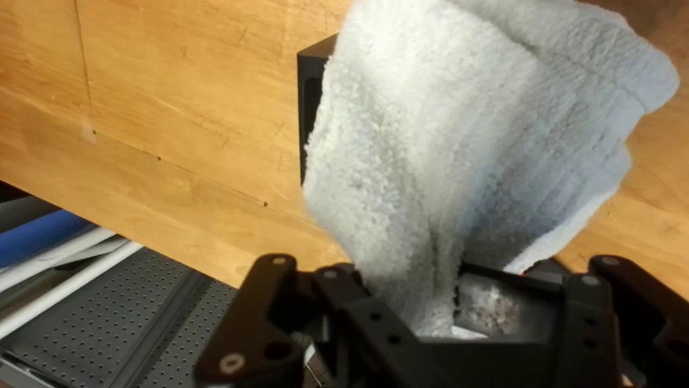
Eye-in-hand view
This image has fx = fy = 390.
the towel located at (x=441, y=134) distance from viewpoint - 5.1in.
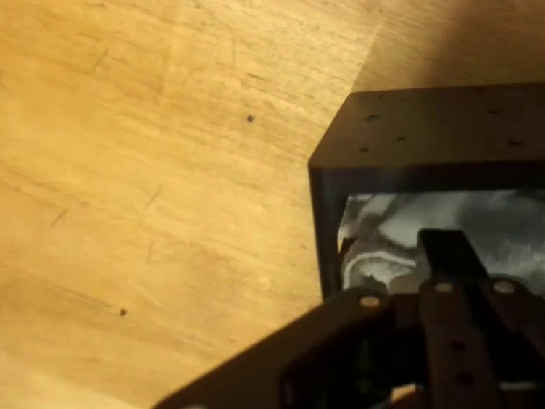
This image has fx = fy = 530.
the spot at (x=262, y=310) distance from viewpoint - 14.2in.
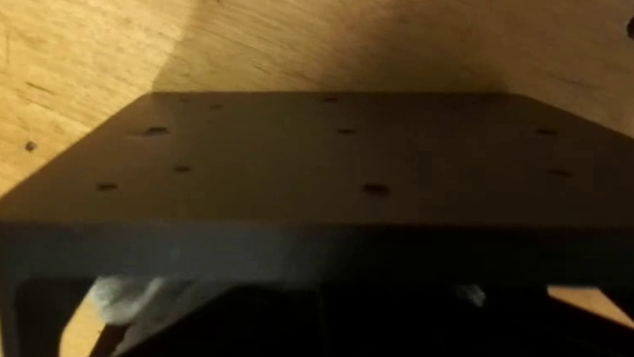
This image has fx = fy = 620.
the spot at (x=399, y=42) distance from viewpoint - 8.9in.
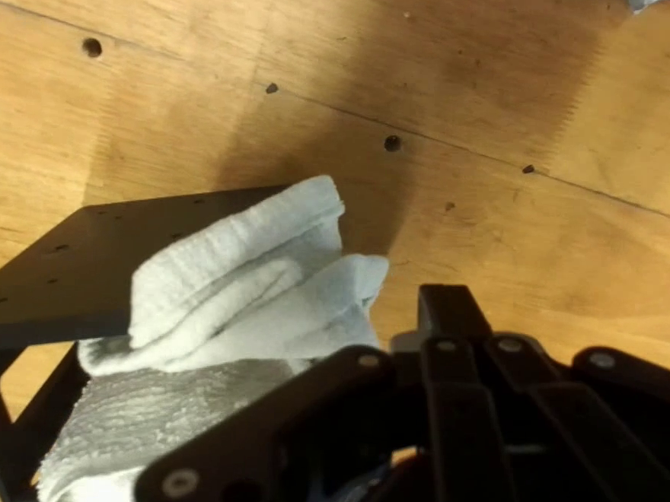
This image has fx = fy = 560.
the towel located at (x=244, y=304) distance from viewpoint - 7.2in.
